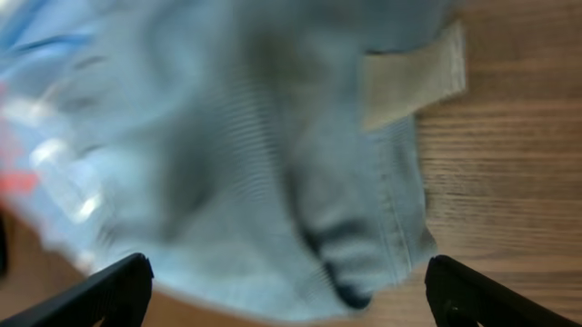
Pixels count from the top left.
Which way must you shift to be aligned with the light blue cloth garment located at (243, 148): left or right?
left
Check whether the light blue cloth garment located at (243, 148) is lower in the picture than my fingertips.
no
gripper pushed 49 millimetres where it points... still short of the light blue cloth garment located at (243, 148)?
yes
